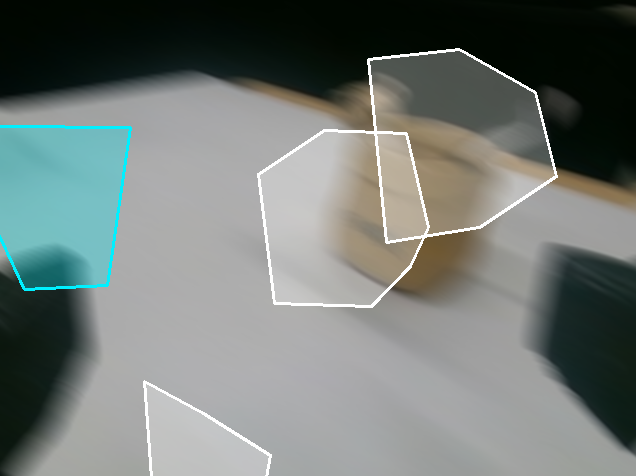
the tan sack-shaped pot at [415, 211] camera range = 23.8 centimetres
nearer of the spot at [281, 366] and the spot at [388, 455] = The spot at [388, 455]
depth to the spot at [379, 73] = 158.1 centimetres
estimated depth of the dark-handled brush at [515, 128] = 19.7 centimetres
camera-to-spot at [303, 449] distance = 17.7 centimetres
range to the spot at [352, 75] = 159.8 centimetres
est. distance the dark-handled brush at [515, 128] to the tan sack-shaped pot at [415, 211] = 6.1 centimetres
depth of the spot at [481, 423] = 19.7 centimetres
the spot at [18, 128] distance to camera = 46.1 centimetres
